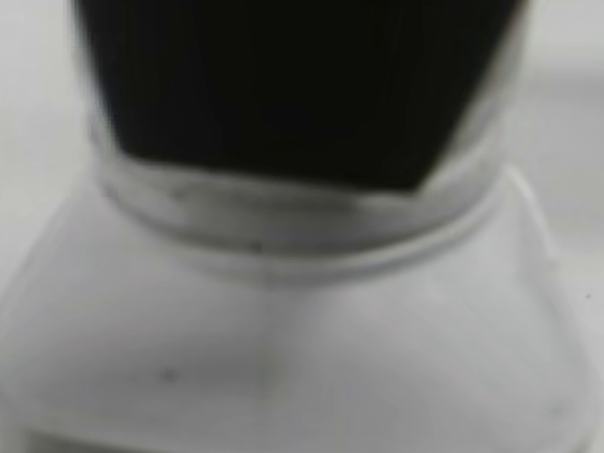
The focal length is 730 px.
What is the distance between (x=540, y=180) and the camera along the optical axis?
0.818 ft

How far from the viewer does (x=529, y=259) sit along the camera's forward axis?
0.219 meters

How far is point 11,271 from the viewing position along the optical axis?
209mm

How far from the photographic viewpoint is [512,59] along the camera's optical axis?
330mm

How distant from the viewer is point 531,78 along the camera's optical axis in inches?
12.37

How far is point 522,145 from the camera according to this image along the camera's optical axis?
0.268 meters

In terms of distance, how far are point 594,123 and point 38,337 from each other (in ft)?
0.690

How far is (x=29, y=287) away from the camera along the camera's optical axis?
0.202m

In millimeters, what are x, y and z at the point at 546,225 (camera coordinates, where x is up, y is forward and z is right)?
(0, 220, 71)

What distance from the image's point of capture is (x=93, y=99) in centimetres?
29.8

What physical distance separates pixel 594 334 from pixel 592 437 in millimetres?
36

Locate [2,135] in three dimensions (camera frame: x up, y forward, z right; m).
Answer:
(0.035, 0.276, -0.114)

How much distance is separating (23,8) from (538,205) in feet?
0.960

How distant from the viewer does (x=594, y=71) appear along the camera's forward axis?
1.043 ft

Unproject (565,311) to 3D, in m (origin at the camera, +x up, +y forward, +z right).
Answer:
(-0.022, 0.196, 0.069)

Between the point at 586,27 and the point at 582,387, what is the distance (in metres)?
0.237
